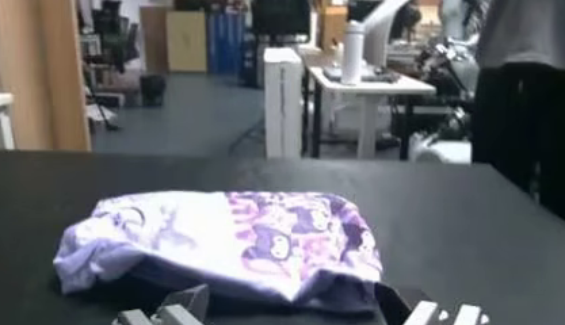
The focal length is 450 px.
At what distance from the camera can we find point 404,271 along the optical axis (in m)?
0.420

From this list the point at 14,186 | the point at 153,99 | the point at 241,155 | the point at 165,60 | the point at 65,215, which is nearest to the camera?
the point at 65,215

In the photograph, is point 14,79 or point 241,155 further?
point 241,155

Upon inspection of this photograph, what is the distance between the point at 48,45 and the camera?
2.369 m

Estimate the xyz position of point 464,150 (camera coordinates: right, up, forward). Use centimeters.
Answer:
(113.6, 6.9, 282.7)

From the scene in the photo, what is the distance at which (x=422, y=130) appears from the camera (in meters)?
2.945

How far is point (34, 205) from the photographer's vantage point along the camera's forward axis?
548 mm

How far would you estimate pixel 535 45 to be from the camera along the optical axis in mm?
974

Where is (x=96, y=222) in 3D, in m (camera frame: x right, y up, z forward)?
(-0.176, -0.057, 0.415)

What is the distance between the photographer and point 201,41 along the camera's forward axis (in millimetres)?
7261

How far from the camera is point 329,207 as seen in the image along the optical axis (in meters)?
0.465

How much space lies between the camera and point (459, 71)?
2.562 metres

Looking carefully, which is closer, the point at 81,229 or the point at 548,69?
the point at 81,229

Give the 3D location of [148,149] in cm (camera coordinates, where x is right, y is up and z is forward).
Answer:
(-111.6, 10.4, 369.2)

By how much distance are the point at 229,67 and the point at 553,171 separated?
6.655 metres

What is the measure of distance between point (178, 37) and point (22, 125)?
5.391 meters

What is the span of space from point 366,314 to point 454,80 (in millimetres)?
2365

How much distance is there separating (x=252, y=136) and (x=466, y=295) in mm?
3786

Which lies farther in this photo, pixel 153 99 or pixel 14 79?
pixel 153 99

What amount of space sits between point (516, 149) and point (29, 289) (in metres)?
1.100

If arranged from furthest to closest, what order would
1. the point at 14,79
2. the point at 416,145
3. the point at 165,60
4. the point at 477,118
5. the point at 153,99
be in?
the point at 165,60 > the point at 153,99 > the point at 416,145 > the point at 14,79 > the point at 477,118

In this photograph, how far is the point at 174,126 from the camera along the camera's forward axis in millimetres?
4476

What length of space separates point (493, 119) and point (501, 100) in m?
0.052
